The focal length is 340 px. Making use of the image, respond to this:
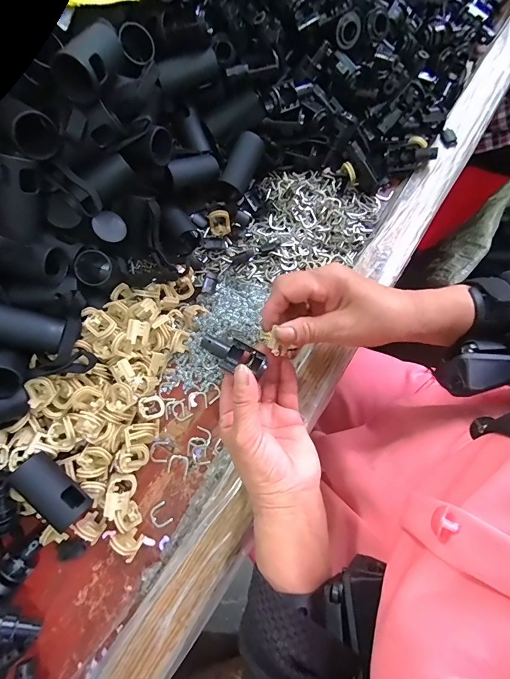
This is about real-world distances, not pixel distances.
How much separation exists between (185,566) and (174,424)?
118 millimetres

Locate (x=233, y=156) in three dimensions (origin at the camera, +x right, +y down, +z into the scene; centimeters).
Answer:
(-2.2, -19.2, 35.5)

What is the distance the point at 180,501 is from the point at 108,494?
6.2 centimetres

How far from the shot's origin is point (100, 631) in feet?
0.93

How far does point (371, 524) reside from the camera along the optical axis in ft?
0.91

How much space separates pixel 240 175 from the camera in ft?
1.19

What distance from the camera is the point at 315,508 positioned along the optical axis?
0.24 m

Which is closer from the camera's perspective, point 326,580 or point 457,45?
point 326,580

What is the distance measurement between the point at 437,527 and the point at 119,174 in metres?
0.33

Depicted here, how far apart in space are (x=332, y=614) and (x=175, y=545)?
0.14 m

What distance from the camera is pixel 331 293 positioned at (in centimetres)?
24.7

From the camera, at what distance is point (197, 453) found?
0.32 metres

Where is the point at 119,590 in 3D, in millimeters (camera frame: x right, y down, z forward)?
(-116, 217, 292)

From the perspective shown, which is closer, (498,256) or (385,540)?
(385,540)

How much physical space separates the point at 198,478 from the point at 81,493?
97mm

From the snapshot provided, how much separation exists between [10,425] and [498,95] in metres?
0.62

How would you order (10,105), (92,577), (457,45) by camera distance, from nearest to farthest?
(10,105) → (92,577) → (457,45)

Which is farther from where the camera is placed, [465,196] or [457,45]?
[465,196]

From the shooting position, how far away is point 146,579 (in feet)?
0.95

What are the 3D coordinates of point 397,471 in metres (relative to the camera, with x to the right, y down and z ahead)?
(0.122, 0.113, 0.290)

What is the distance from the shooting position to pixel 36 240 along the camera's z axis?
28.0cm

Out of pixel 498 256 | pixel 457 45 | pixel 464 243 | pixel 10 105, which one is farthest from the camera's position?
pixel 498 256

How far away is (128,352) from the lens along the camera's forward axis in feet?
1.04
